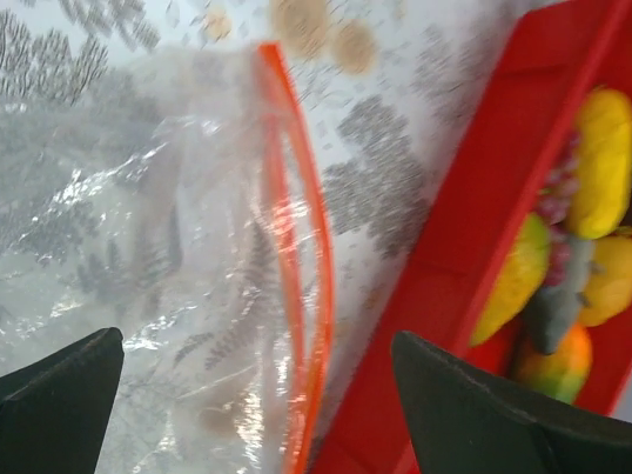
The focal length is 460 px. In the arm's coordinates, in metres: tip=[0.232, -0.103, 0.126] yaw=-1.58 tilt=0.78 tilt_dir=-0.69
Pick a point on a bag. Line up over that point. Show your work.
Bag: pixel (153, 208)
Spot straight below the gripper: (142, 265)
Offset right in the picture ≈ 0.008 m
Offset up in the picture ≈ 0.029 m
Picture right, in the arm's axes = (cos(yaw), sin(yaw)) = (cos(-1.58), sin(-1.58)) = (-0.009, -1.000)
Picture up, in the arm's axes = (-sin(yaw), cos(yaw)) = (1.000, -0.009)
Move = offset right × picture right + offset up × picture up = 0.008 × (-0.009, -1.000) + 0.029 × (1.000, -0.009) = (0.029, -0.008) m
New position = tip + move = (0.232, -0.103) + (0.029, -0.008) = (0.261, -0.111) m
Length of the move = √(0.029² + (-0.008)²) = 0.030 m
Already lined up (within 0.02 m)? 0.030 ≥ 0.02, so no
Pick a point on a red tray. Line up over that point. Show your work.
Red tray: pixel (567, 47)
Spot straight below the gripper: (142, 265)
Offset right in the picture ≈ 0.262 m
Offset up in the picture ≈ 0.120 m
Picture right, in the arm's axes = (cos(yaw), sin(yaw)) = (cos(-1.58), sin(-1.58)) = (-0.009, -1.000)
Picture up, in the arm's axes = (-sin(yaw), cos(yaw)) = (1.000, -0.009)
Move = offset right × picture right + offset up × picture up = 0.262 × (-0.009, -1.000) + 0.120 × (1.000, -0.009) = (0.118, -0.263) m
New position = tip + move = (0.232, -0.103) + (0.118, -0.263) = (0.350, -0.366) m
Length of the move = √(0.118² + (-0.263)²) = 0.288 m
Already lined up (within 0.02 m)? 0.288 ≥ 0.02, so no
